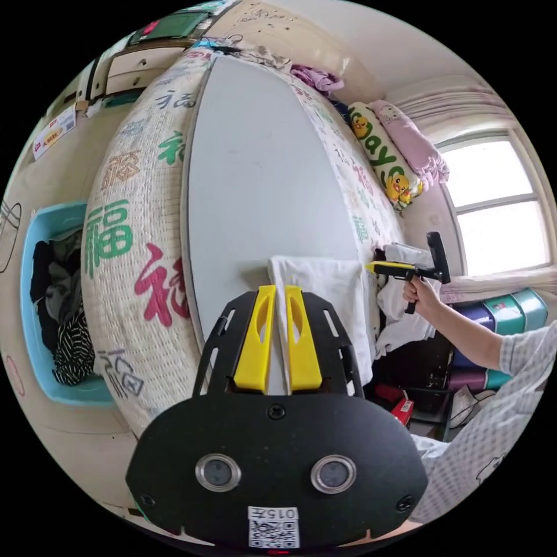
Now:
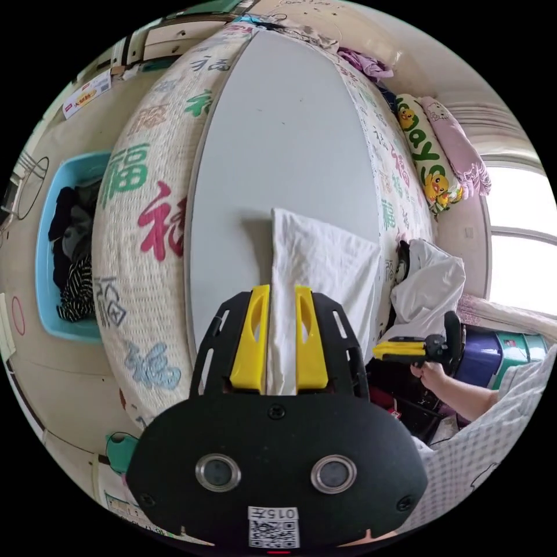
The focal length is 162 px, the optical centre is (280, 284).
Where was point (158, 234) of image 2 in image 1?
[160, 300]
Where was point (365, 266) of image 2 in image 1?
[352, 284]
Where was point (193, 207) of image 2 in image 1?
[191, 267]
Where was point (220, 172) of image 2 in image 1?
[210, 226]
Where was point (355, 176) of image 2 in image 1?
[327, 201]
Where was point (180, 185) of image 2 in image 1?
[171, 245]
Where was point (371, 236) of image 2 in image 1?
[351, 254]
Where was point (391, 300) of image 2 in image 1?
[379, 305]
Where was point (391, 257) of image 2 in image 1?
[370, 267]
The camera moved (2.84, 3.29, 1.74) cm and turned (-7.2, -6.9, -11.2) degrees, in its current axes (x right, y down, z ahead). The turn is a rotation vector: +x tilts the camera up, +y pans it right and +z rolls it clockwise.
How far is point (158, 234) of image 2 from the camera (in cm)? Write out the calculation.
In image 1: (160, 300)
Lens distortion: too large to triangulate
Estimated depth: about 16.5 cm
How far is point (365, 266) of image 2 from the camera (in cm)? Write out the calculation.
In image 1: (352, 284)
Lens distortion: too large to triangulate
Estimated depth: about 32.0 cm
